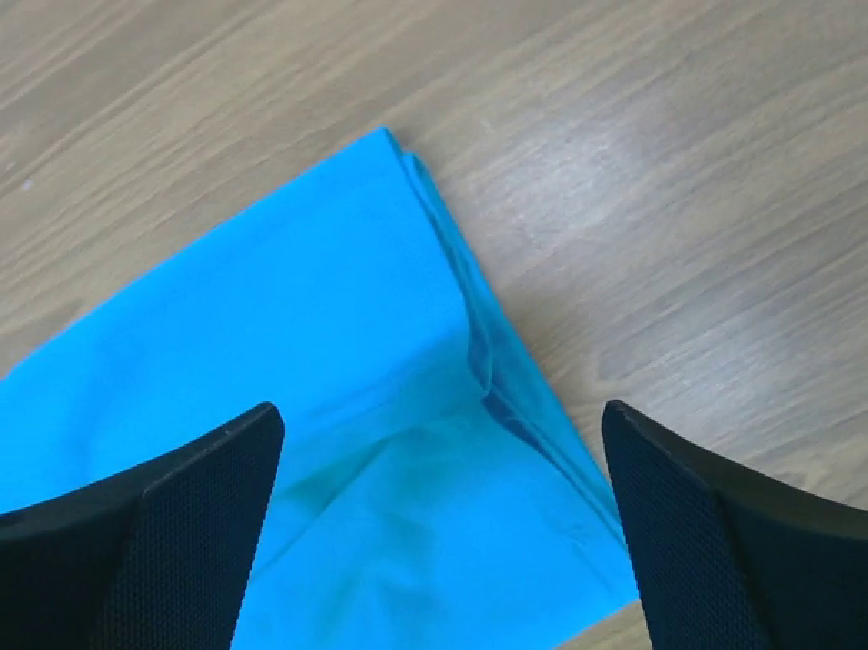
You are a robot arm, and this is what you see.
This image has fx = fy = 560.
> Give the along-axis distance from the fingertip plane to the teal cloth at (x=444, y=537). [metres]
0.007 m.
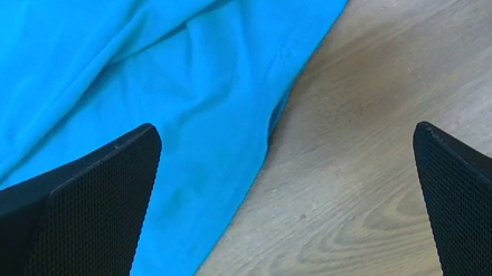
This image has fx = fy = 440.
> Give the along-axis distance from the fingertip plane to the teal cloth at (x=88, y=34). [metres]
0.109 m.
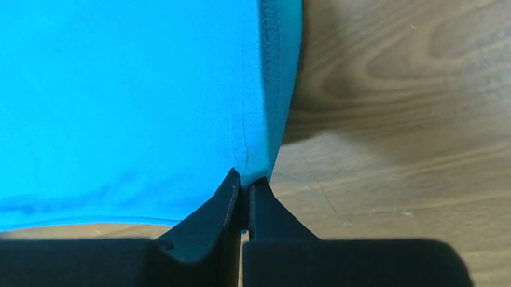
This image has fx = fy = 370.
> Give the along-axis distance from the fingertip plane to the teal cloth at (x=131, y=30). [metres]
0.077 m.
